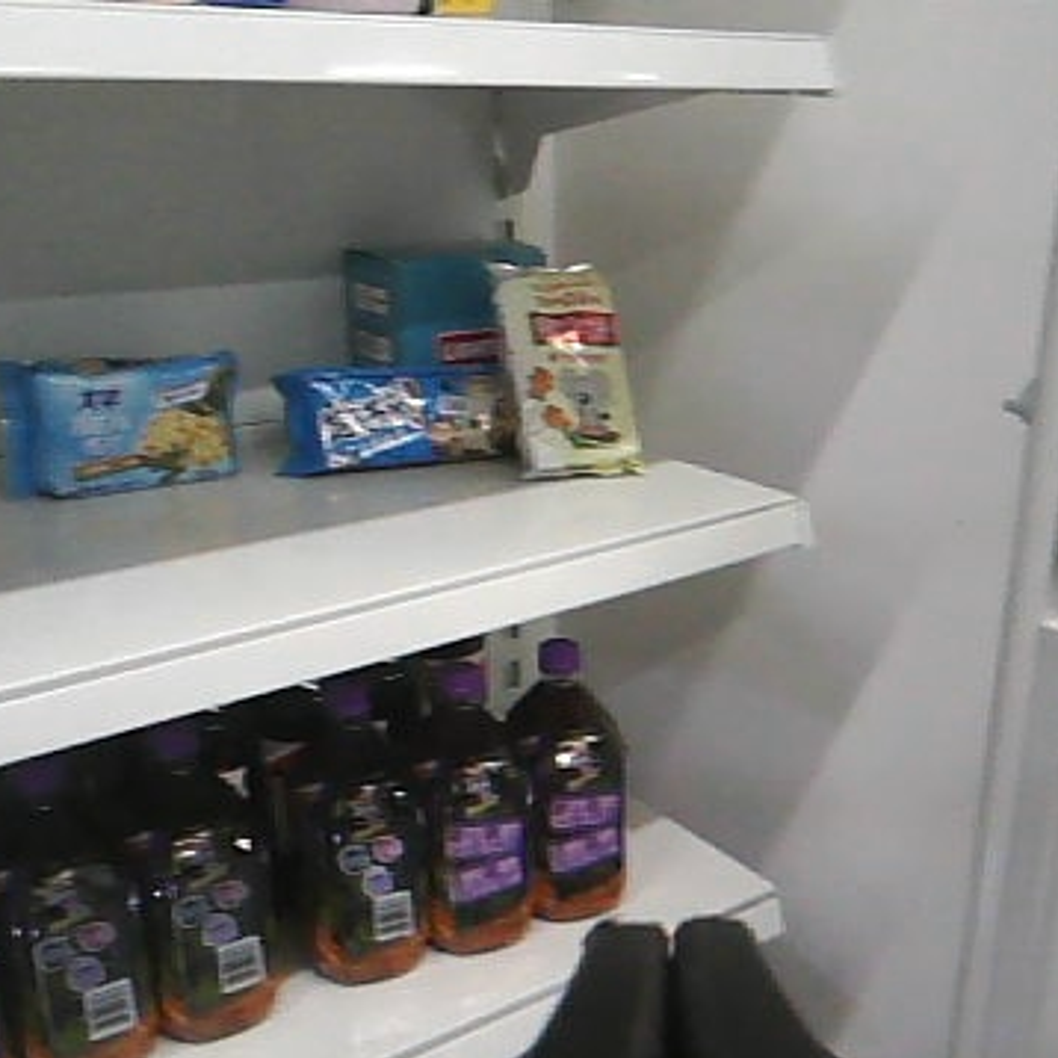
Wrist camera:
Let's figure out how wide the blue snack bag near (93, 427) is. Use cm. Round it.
9 cm

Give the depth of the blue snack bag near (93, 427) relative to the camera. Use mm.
950 mm

